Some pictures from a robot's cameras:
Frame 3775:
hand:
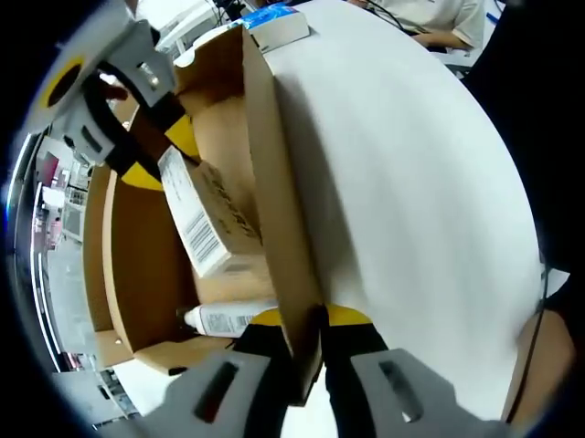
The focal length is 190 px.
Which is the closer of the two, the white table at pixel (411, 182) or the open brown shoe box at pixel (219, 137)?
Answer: white table
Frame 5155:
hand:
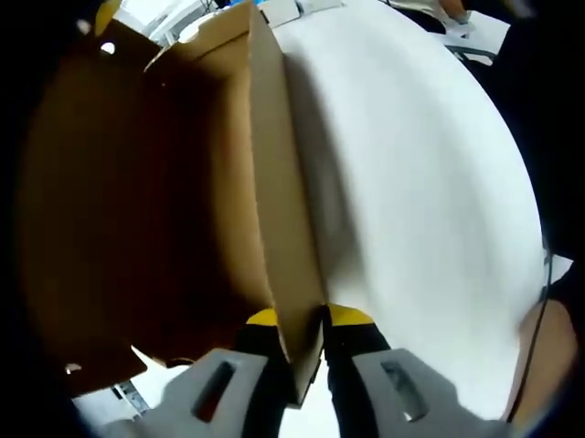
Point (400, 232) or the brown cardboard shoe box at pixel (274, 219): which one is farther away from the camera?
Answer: point (400, 232)
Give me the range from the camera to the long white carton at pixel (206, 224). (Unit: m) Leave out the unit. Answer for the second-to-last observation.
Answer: 0.10
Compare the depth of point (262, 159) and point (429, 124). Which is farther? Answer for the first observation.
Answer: point (429, 124)
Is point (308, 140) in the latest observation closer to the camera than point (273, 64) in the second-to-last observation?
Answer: yes
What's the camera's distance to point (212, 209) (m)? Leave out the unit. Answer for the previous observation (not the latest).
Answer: 0.11
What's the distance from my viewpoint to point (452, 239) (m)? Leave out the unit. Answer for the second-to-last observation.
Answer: 0.12
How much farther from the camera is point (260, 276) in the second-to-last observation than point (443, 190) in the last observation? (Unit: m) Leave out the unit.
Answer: 0.03
